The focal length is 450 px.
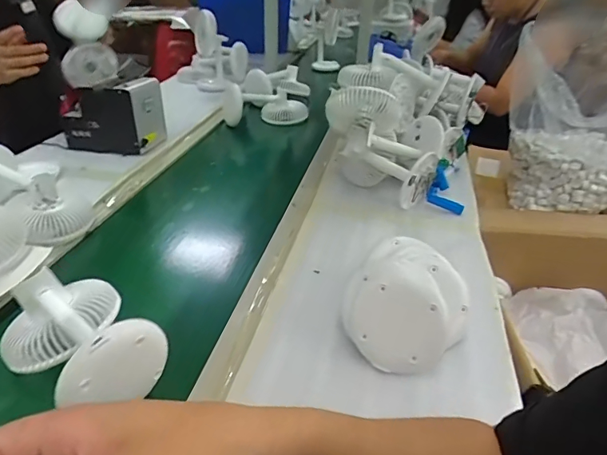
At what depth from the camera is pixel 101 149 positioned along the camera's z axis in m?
1.025

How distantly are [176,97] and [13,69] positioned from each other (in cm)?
67.3

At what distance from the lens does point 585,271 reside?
839mm

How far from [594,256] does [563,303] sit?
0.385ft

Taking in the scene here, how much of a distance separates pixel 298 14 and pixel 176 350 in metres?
1.712

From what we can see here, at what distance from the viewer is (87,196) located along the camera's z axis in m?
0.839

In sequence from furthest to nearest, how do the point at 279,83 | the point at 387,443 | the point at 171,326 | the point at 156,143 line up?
the point at 171,326, the point at 279,83, the point at 156,143, the point at 387,443

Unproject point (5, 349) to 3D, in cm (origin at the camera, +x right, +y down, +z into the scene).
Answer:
(-32.4, 13.3, 49.3)

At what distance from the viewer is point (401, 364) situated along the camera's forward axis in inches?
19.56

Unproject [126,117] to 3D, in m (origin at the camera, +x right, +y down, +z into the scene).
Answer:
(-0.384, -0.239, 0.983)

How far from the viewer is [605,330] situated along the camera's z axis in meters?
0.780

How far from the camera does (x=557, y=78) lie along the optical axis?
2.538 feet

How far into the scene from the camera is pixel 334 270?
0.668 m

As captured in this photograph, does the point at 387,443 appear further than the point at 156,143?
No

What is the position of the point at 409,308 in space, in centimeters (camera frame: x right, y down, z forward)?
(11.6, 8.9, 49.5)

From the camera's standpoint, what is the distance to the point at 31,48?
36.19 inches

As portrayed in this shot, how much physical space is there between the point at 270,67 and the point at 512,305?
167.6 cm

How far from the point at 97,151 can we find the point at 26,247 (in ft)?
1.364

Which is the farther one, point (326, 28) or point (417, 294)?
point (326, 28)

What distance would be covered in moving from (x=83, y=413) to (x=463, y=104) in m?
0.808

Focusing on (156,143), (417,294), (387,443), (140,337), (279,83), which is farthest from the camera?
(279,83)

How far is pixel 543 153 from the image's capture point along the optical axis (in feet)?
3.049
